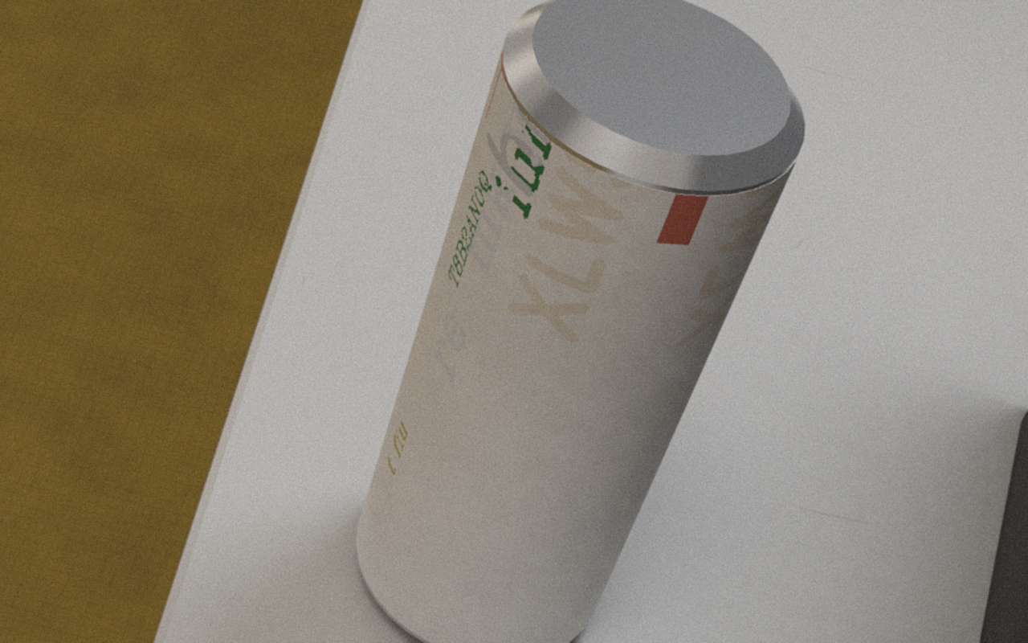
Of the two, the spot at x=650, y=21 and the spot at x=446, y=76, which is closest to the camera?
=> spot at x=650, y=21
Camera-to-spot at x=675, y=308 range? I need it in inches. Digits only.
=> 12.9
In this picture, how far from the camera is the spot at x=78, y=288? I need it in inches. Digits only.
=> 64.4
Camera-to-can near x=571, y=312 range? I need it in inches. Digits only.
=> 12.9
